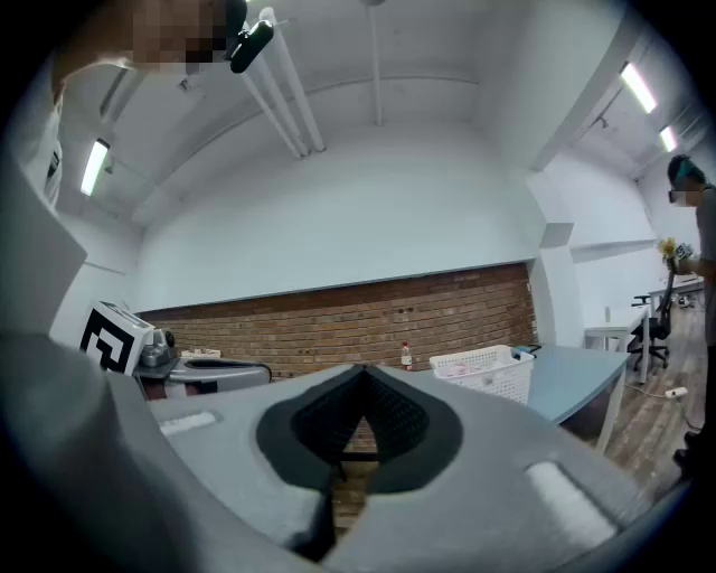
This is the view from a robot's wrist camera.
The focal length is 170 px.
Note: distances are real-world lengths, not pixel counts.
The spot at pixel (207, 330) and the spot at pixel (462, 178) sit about 2787 mm from each other.
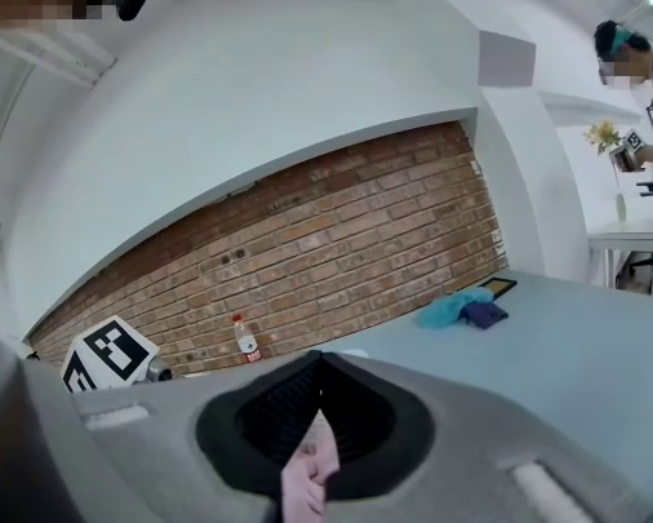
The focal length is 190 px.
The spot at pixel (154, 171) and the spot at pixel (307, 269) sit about 722 mm from each other.
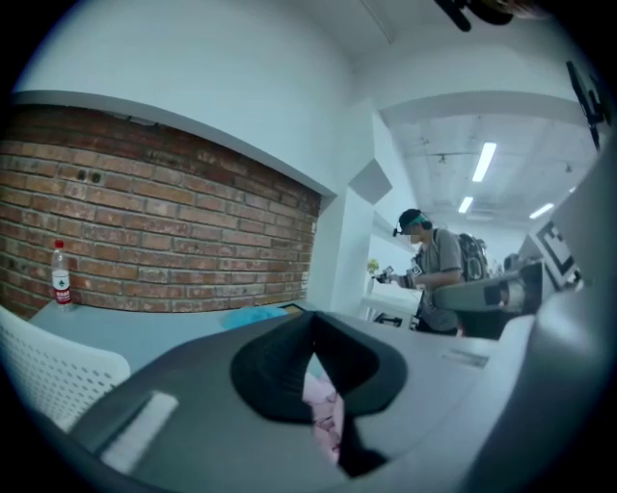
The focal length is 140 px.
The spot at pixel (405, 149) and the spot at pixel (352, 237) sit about 2548 mm from each other.
